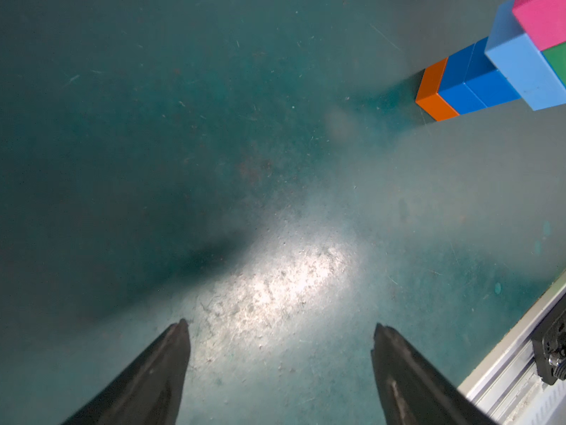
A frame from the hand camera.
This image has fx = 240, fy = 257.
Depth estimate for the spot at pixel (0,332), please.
107 mm

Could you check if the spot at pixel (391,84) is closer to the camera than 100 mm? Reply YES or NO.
NO

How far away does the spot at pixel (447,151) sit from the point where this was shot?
212 mm

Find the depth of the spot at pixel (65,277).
114 mm

